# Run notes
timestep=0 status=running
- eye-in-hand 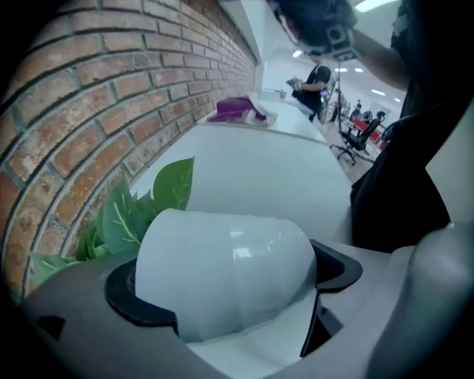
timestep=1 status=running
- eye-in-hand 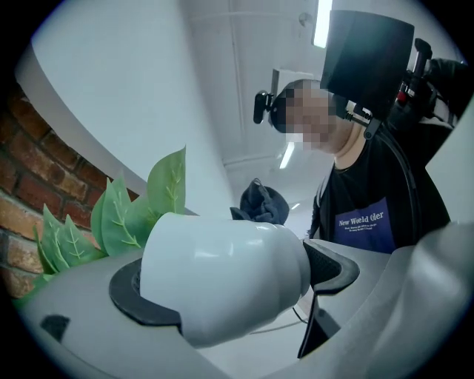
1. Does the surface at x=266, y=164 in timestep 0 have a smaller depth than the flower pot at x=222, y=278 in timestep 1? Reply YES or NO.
NO
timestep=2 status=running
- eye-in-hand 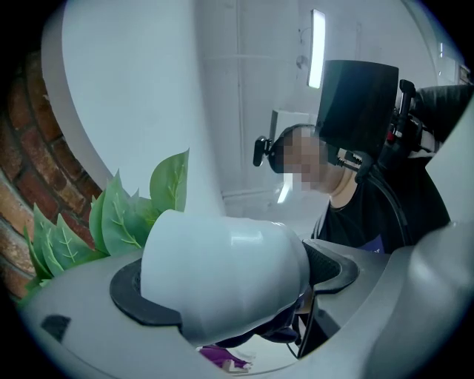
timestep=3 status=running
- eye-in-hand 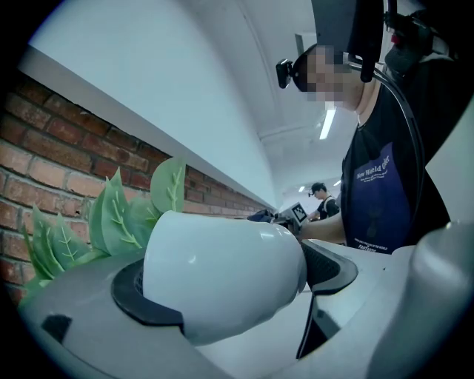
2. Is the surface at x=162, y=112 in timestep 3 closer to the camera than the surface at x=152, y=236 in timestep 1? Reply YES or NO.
NO
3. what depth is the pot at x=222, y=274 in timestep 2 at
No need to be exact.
56 millimetres
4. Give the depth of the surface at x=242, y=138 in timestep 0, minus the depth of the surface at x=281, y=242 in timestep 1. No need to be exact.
320 millimetres
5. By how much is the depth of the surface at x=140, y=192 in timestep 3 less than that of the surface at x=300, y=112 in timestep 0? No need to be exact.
395 millimetres
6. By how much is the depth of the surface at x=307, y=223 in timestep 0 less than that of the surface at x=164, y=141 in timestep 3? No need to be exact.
116 millimetres
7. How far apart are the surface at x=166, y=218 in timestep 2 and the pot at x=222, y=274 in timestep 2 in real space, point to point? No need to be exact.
57 millimetres
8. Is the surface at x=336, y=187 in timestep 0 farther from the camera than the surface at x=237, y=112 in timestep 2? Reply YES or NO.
NO
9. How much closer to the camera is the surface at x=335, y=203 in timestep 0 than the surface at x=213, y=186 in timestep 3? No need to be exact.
505 millimetres
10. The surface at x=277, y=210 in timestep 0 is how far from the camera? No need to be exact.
221 millimetres
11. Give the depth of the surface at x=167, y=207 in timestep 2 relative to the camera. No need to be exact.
112 millimetres
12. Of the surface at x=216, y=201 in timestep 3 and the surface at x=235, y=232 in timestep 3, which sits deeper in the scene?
the surface at x=216, y=201 in timestep 3
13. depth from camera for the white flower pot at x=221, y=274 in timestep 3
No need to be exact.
47 millimetres
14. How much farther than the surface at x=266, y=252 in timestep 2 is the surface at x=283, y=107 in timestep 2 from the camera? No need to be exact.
1631 millimetres
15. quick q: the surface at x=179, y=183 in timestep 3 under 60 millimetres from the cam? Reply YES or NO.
NO
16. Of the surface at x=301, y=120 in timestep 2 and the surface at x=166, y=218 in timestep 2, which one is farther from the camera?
the surface at x=301, y=120 in timestep 2
